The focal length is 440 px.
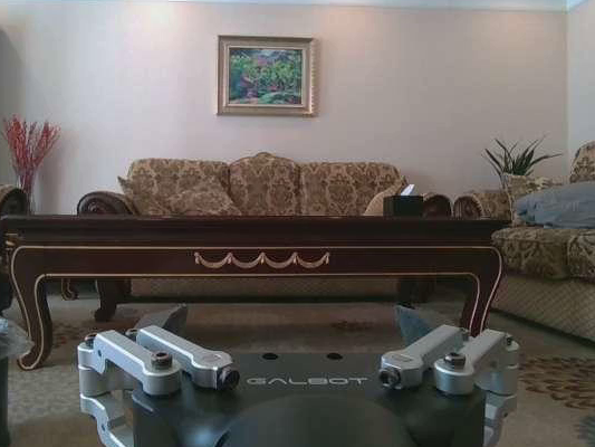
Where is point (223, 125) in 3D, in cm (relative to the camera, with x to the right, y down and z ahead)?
(-60.3, -79.8, 352.3)

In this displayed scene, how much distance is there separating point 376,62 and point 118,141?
7.291 ft

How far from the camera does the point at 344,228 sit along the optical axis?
1.49 m

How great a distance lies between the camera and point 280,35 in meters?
3.57

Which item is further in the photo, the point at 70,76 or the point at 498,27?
the point at 498,27

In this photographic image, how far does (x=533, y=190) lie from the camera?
2.35 metres

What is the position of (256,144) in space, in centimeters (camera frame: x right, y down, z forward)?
(-34.0, -64.5, 355.4)

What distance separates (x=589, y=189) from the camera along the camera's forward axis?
6.916 feet

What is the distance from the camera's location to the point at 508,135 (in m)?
3.77

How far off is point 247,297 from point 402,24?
2.65m

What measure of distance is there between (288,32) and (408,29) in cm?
100.9

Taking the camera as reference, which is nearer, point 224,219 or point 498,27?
point 224,219

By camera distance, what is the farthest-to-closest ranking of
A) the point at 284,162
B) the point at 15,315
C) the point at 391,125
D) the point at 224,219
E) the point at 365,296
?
the point at 391,125 > the point at 284,162 > the point at 365,296 > the point at 15,315 > the point at 224,219

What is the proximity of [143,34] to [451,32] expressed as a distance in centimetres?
257.3

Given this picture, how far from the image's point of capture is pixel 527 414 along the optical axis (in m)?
1.16

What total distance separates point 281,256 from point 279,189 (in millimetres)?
1816

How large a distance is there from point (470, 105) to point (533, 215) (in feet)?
6.31

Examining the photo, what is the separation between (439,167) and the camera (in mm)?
3708

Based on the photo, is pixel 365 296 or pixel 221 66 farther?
pixel 221 66

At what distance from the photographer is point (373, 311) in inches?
95.47

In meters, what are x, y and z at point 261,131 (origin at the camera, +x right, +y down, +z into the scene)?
(-0.295, -0.756, 3.559)

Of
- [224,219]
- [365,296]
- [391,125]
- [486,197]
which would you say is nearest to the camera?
[224,219]

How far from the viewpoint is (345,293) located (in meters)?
2.69
